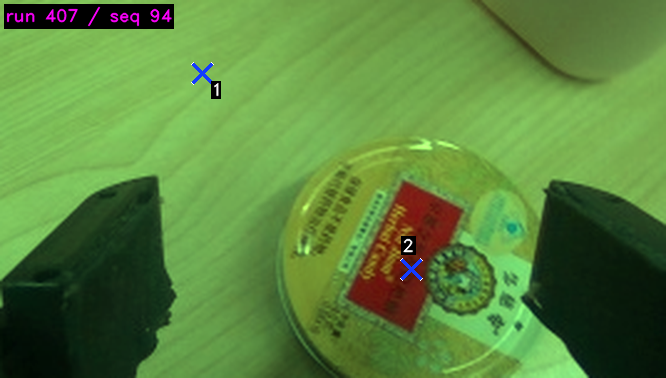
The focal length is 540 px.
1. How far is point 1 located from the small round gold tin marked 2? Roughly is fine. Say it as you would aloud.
ten centimetres
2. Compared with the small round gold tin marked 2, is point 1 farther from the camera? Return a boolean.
true
